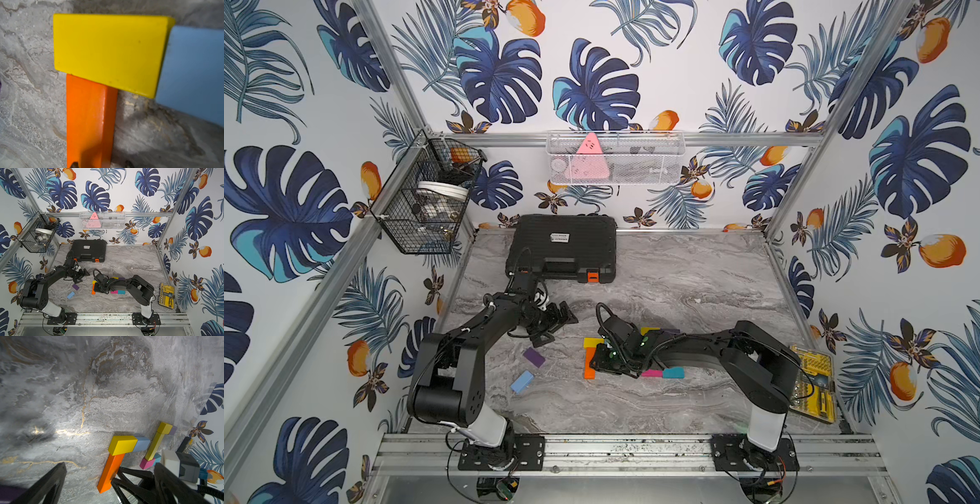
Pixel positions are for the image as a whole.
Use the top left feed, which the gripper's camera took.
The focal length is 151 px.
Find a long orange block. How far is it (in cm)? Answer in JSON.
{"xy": [90, 121], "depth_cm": 8.7}
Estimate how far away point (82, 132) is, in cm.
9.2
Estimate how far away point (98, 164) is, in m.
0.09
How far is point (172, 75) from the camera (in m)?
0.06
